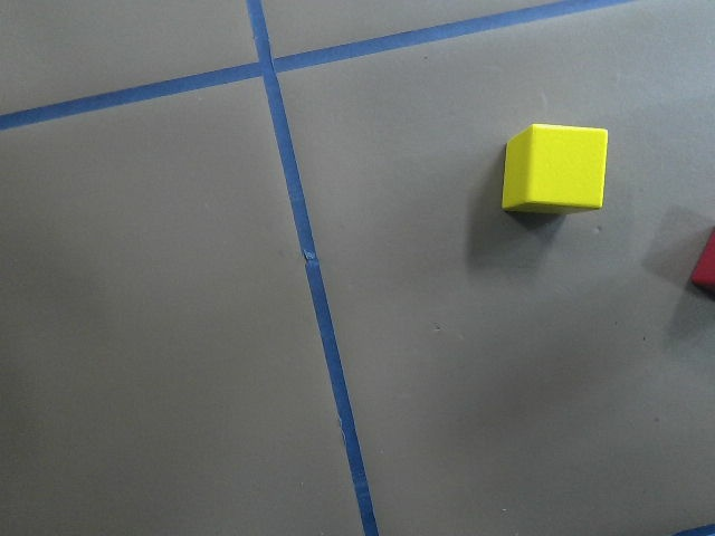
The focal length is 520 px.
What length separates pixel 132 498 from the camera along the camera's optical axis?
36.0 centimetres

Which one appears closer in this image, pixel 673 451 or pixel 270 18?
pixel 270 18

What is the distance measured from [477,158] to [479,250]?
65mm

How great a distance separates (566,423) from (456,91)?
25.1 centimetres

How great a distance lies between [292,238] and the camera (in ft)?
1.185

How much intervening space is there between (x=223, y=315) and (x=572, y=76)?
11.74 inches

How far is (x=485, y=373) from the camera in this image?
37.1 centimetres

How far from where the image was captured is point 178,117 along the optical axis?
0.355 meters

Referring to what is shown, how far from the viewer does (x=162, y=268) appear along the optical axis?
357mm

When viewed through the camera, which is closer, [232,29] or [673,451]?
[232,29]

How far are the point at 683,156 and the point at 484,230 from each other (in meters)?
0.156

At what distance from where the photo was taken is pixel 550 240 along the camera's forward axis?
37.1 centimetres

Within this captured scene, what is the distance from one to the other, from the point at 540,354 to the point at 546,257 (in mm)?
70

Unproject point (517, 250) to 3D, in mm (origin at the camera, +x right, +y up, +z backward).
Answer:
(114, 15, -370)

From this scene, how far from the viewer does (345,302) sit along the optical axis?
364 mm

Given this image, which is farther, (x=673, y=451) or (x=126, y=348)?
(x=673, y=451)

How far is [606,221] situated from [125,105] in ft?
1.133

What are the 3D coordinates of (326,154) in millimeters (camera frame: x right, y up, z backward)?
(-22, 81, -361)

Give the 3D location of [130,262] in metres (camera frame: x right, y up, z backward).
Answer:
(-0.156, 0.006, -0.356)

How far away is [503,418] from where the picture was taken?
373 millimetres

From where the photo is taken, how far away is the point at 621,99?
1.218 ft
